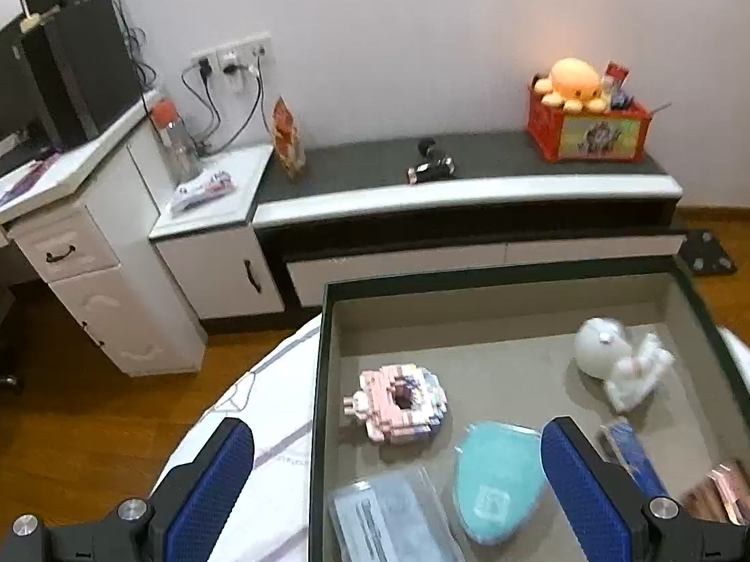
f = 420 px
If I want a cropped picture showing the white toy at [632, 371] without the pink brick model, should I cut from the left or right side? left
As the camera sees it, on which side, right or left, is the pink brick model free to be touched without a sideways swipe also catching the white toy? left
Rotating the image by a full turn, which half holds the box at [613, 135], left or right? right
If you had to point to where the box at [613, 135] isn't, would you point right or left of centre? left
